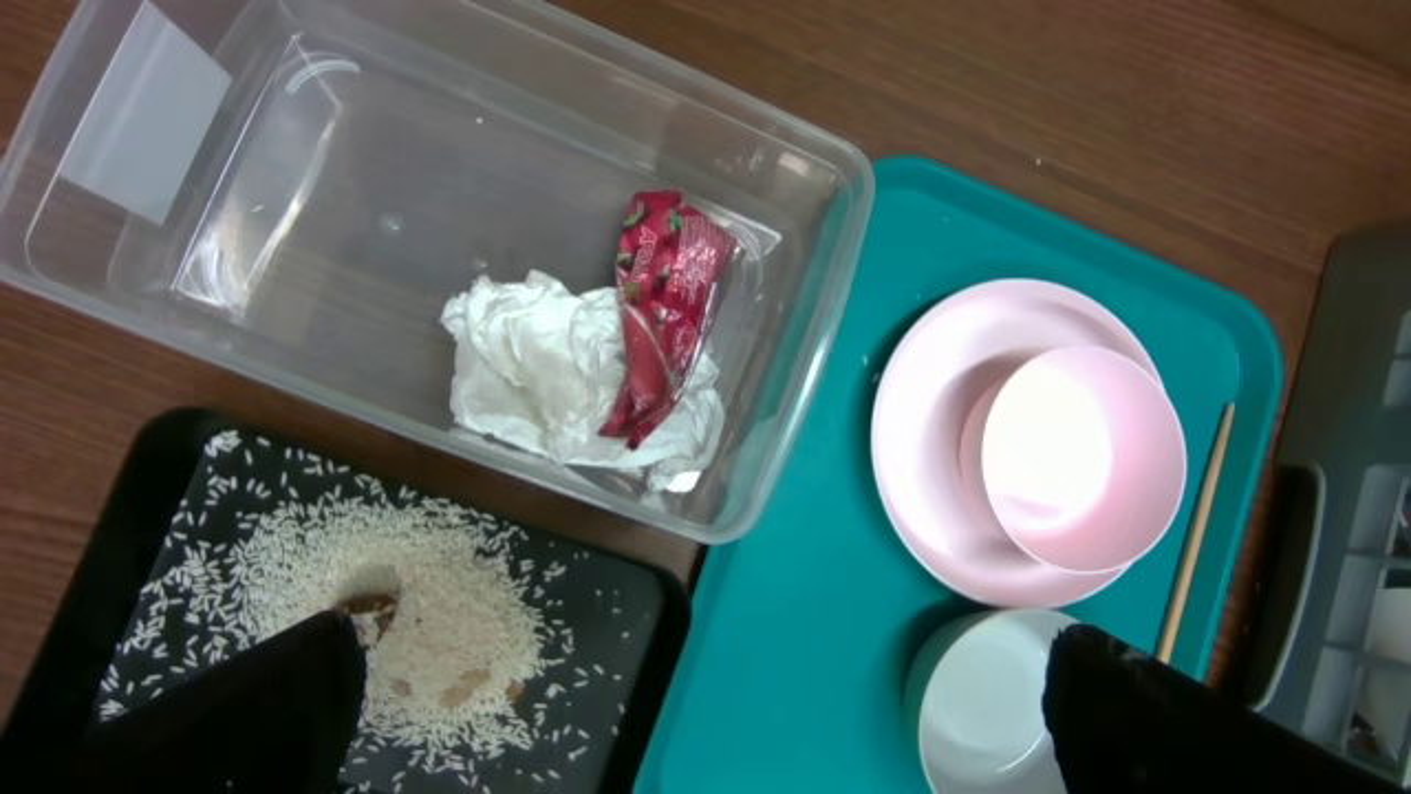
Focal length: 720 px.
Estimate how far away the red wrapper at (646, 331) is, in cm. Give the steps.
Actual span ≈ 12.1 cm
Opposite edges: (612, 436), (688, 208)
Apparent span = √((688 - 612)² + (436 - 208)²) = 240 px
Distance from the camera = focal length × actual span / apparent span = 720 × 12.1 / 240 = 36.3 cm
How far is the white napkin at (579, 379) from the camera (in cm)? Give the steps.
Actual span ≈ 9.0 cm
Opposite edges: (555, 461), (606, 288)
Apparent span = √((606 - 555)² + (461 - 288)²) = 180 px
Distance from the camera = focal length × actual span / apparent span = 720 × 9.0 / 180 = 36.0 cm
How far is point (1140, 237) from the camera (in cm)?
44.9
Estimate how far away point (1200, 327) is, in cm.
44.7
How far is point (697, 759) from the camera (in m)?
0.38
